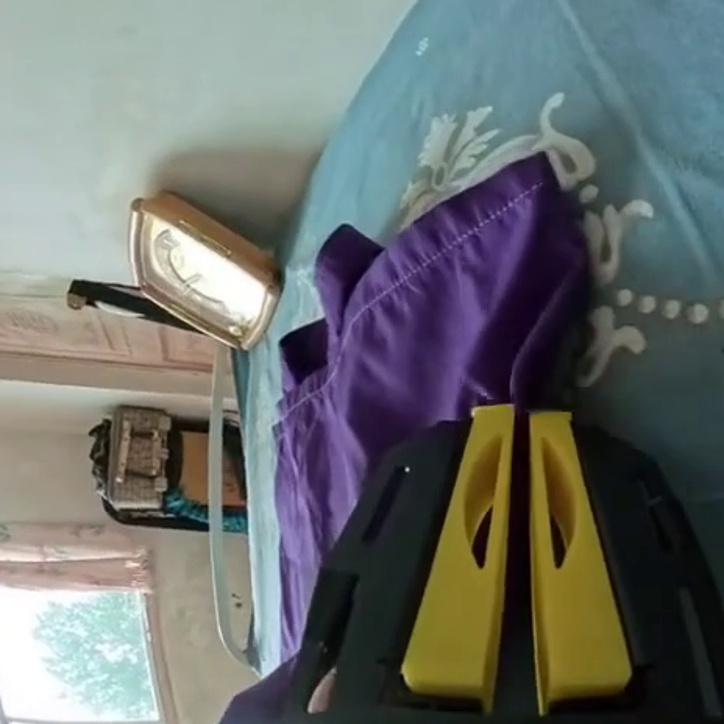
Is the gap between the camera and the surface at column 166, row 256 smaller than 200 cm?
Yes
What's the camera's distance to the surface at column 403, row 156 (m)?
0.480 m
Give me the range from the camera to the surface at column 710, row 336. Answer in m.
0.139 m
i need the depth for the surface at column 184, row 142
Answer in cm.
88.9 cm
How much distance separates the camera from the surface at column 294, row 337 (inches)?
25.9 in
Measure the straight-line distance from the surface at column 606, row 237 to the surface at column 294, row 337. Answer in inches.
20.0 in
